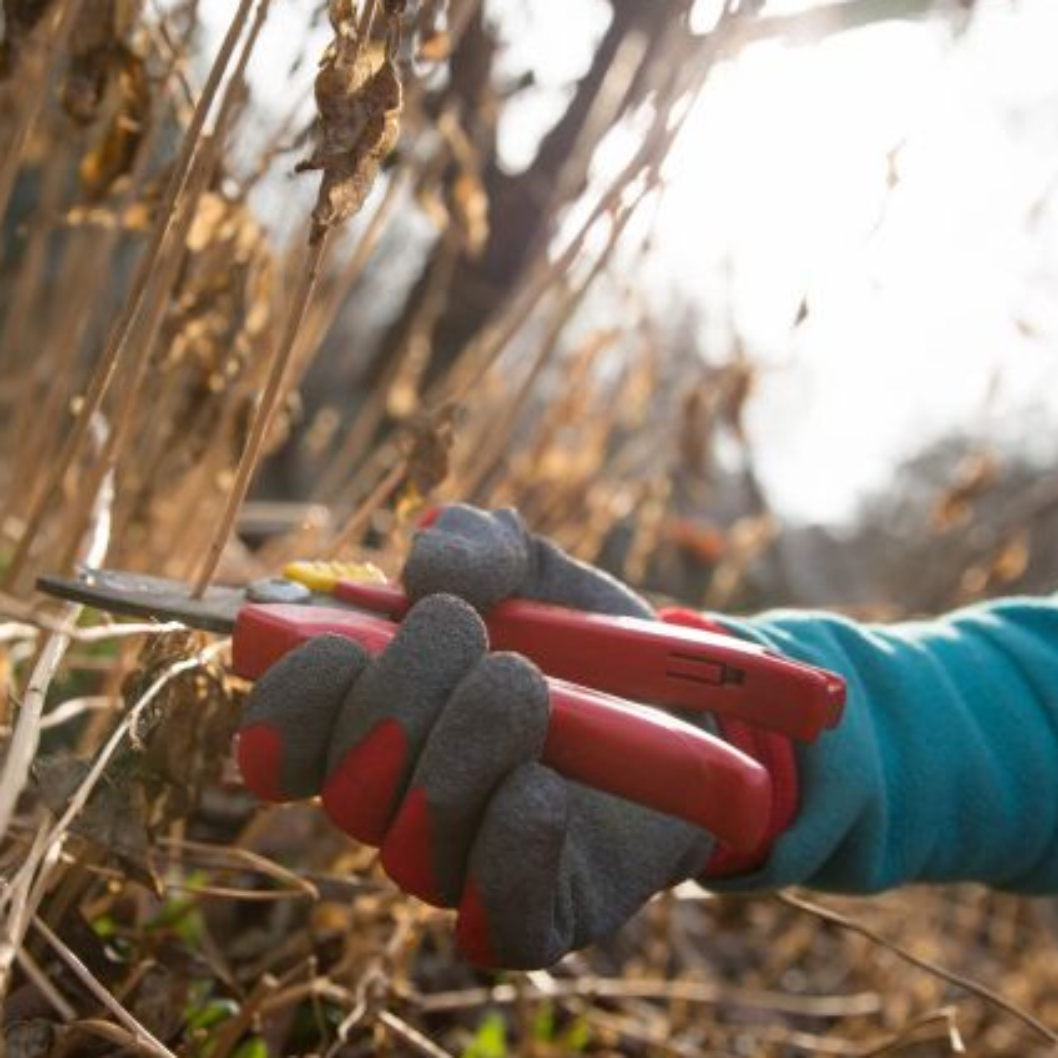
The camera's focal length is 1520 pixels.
Grasp planning: width of the red shear handle @ [575, 734]? Answer: 0.021m
Grasp planning: width of the red and grey glove @ [467, 754]? Answer: 0.102m
Grasp planning: width of the glove finger @ [465, 774]? Answer: 0.019m
